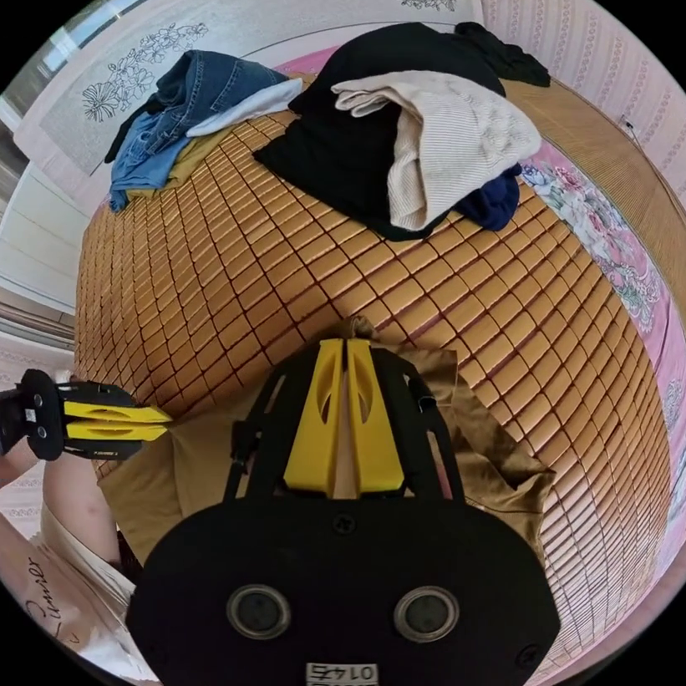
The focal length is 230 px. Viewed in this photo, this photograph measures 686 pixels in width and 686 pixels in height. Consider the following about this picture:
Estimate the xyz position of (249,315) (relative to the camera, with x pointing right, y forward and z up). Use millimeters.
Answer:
(-90, 215, 26)

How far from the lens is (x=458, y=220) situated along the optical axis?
8.05 inches

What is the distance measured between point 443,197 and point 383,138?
0.09 meters

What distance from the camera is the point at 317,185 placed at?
0.22 metres

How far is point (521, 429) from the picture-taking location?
0.525 ft

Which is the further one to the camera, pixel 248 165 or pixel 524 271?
pixel 248 165

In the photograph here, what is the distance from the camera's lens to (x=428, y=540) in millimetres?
40

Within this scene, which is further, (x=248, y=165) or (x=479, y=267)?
(x=248, y=165)

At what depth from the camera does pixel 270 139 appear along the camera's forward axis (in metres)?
0.28

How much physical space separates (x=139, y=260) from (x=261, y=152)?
253 mm

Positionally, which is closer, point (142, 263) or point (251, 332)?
point (251, 332)

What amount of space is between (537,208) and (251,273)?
0.34 m

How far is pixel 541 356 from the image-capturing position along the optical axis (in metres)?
0.17

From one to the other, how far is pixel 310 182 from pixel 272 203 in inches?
2.04

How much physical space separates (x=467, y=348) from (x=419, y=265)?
0.09 m

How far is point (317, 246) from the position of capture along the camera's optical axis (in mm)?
218

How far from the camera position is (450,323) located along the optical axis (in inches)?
7.35

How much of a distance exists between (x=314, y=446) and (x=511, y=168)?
0.27 m

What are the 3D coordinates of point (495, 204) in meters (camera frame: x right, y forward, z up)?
(0.145, 0.172, 0.131)

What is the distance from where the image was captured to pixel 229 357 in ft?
0.69

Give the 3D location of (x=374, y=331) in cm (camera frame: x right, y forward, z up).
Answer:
(2.6, 19.1, 1.0)
